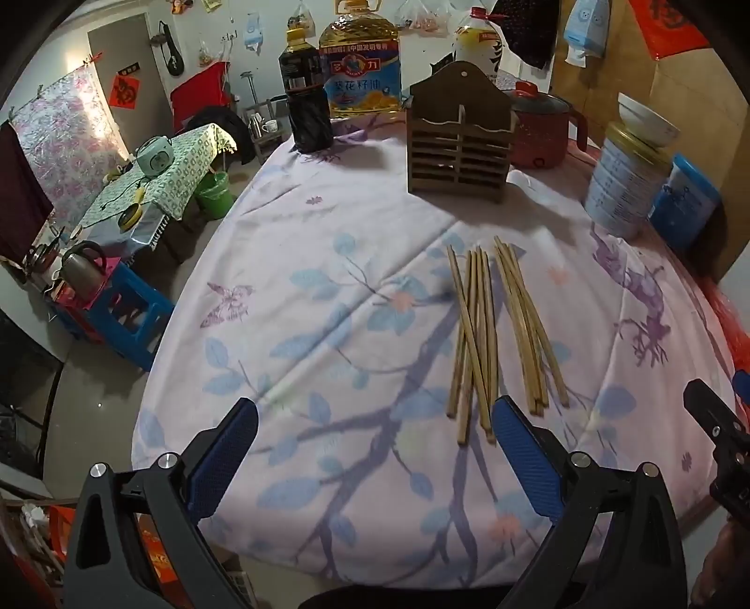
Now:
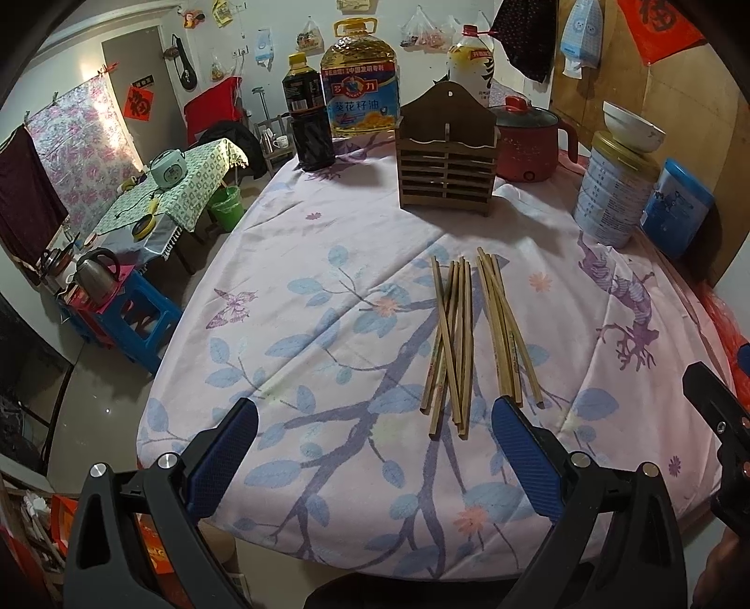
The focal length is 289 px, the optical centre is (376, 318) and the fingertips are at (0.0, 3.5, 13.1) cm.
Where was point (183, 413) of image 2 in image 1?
[179, 428]
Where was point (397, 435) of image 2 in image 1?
[423, 444]
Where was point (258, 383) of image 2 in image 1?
[262, 390]
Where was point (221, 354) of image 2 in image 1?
[219, 357]
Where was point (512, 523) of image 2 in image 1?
[543, 529]
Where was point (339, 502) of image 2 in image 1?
[365, 520]
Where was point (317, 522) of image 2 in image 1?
[343, 542]
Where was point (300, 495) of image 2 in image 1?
[322, 515]
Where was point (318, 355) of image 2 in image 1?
[330, 357]
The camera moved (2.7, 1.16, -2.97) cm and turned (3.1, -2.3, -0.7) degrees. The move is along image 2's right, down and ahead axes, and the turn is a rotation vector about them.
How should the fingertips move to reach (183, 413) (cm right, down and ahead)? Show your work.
Match in image 1: (179, 428)
Lens distortion: significant, but it mostly cancels in the depth
Without the rotation = (179, 428) rotated by (-3.1, 2.3, 0.7) degrees = (190, 441)
Shift in y = 441 - 413 = 28 px
Pixels from centre = 441 - 318 = 123 px
Depth = (focal length * move down - pixels from centre * move ahead) / shift = (289 * 1.16 - 123 * (-2.97)) / 28 = (335.24 - (-365.31)) / 28 = 700.55 / 28 = 25.0 cm
Right of the camera ~ -21.0 cm
Down from the camera ~ 10.3 cm
Offset = (right, down, depth) - fingertips = (-21.0, 10.3, 25.0) - (0.0, 3.5, 13.1) = (-21.0, 6.8, 11.9) cm
Between the fingers? no
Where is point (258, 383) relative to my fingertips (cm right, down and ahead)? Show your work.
Match in image 1: (262, 390)
Lens distortion: small
Without the rotation = (262, 390) rotated by (-3.1, 2.3, 0.7) degrees = (273, 404)
Shift in y = 404 - 383 = 21 px
Pixels from centre = 404 - 318 = 86 px
Depth = (focal length * move down - pixels from centre * move ahead) / shift = (289 * 1.16 - 86 * (-2.97)) / 21 = (335.24 - (-255.42)) / 21 = 590.66 / 21 = 28.1 cm
Right of the camera ~ -12.5 cm
Down from the camera ~ 6.9 cm
Offset = (right, down, depth) - fingertips = (-12.5, 6.9, 28.1) - (0.0, 3.5, 13.1) = (-12.5, 3.4, 15.0) cm
Between the fingers? no
